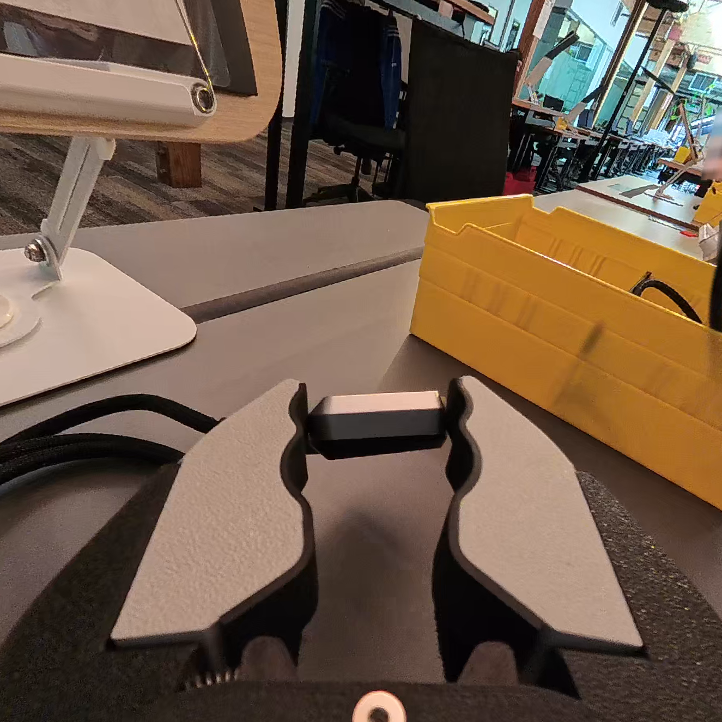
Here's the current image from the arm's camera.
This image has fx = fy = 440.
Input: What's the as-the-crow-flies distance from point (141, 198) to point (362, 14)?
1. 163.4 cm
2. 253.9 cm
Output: 1
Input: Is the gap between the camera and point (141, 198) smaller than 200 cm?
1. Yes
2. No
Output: 2
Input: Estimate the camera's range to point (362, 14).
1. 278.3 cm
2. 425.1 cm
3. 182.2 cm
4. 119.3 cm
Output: 1
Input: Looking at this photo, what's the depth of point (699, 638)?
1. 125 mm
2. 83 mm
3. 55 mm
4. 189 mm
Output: 3
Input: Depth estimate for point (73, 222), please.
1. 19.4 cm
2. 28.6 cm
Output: 2
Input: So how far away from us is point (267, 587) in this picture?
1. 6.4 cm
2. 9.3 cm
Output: 1
